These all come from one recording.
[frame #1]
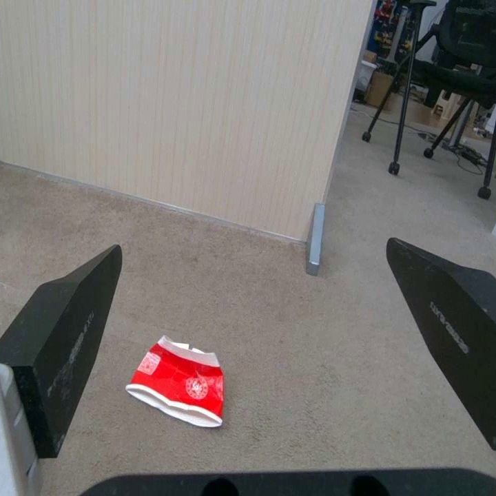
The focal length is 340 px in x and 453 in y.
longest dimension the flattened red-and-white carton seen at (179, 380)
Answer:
Around 15.6 cm.
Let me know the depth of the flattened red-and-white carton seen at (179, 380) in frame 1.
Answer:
Around 58.3 cm.
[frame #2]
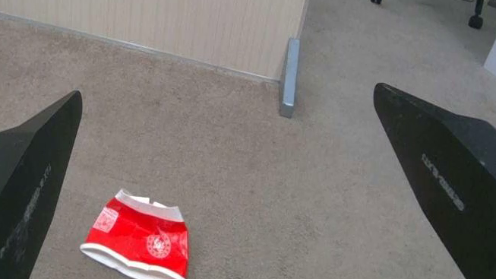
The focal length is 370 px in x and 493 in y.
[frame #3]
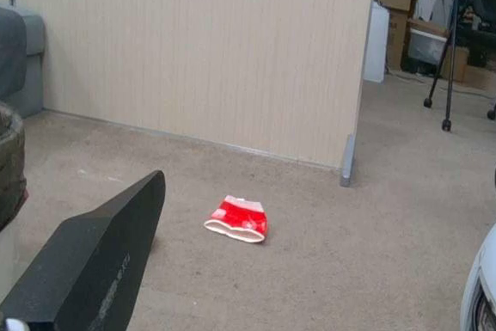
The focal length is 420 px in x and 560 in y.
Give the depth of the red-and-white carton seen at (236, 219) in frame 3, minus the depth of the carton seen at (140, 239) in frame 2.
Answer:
52.8 cm.
